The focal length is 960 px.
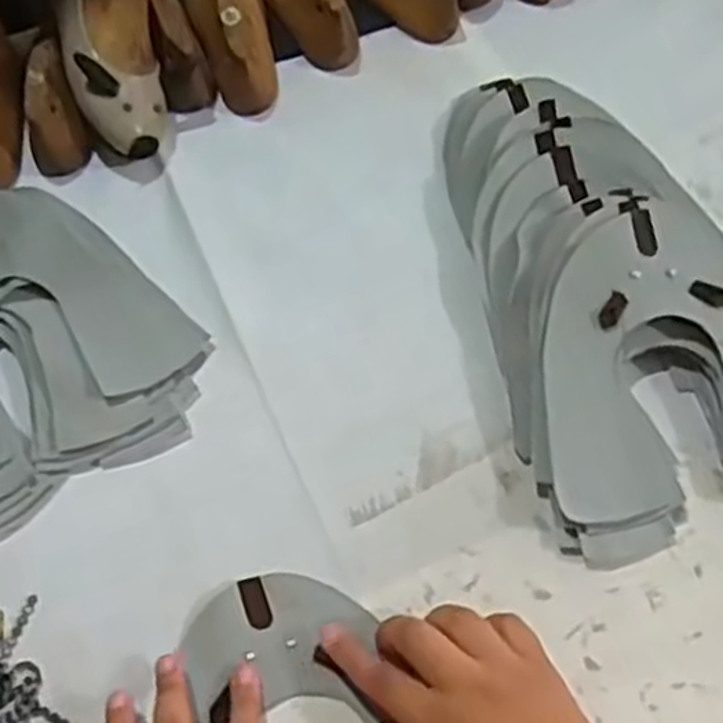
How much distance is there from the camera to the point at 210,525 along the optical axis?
0.506m

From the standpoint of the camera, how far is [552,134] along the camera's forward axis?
0.591m

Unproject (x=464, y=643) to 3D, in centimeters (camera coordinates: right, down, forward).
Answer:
(4.7, 12.9, 43.6)

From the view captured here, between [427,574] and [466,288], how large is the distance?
0.578ft

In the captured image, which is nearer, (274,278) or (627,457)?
(627,457)

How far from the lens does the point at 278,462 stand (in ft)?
1.722

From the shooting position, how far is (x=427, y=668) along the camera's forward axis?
0.432m

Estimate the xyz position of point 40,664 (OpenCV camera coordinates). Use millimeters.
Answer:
(-159, 150, 470)

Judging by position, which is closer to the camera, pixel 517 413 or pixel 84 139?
pixel 517 413

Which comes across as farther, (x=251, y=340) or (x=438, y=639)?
(x=251, y=340)

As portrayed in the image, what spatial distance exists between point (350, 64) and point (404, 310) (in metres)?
0.197

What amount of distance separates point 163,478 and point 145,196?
193mm

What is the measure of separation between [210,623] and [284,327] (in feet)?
0.583

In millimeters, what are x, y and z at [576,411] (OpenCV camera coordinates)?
(114, 26, 511)

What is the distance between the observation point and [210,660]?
469 millimetres

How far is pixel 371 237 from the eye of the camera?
59.6 centimetres

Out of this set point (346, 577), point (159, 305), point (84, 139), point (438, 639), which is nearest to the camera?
point (438, 639)

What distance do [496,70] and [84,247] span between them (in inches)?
12.02

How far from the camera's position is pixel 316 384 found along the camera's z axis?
550mm

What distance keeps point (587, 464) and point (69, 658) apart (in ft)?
0.923

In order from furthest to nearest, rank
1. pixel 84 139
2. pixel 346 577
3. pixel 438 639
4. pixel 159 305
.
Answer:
pixel 84 139 > pixel 159 305 > pixel 346 577 > pixel 438 639

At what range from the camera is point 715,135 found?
638 millimetres

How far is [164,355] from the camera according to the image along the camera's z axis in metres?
0.544
